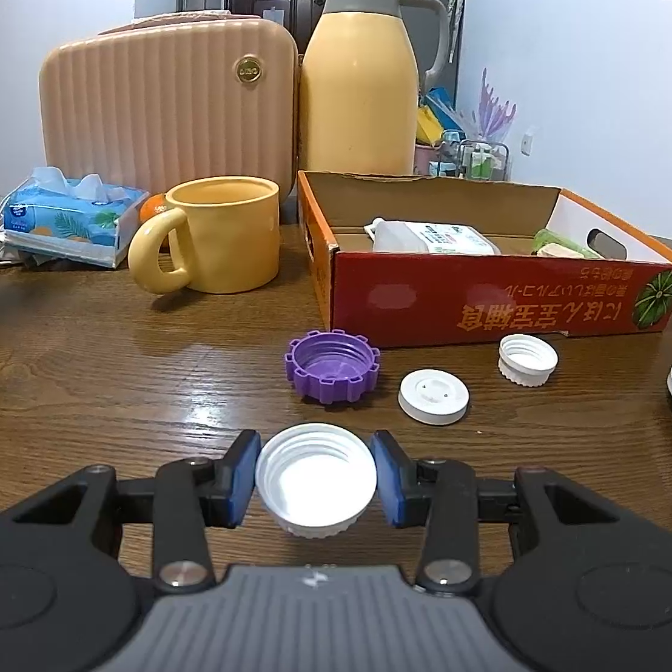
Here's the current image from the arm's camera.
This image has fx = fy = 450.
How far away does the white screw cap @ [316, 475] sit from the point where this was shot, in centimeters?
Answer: 13.6 cm
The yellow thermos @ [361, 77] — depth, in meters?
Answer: 0.430 m
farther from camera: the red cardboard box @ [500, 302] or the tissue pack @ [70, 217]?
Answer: The tissue pack
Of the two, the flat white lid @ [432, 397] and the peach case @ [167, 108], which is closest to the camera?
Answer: The flat white lid
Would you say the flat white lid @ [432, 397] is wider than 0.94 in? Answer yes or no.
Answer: Yes
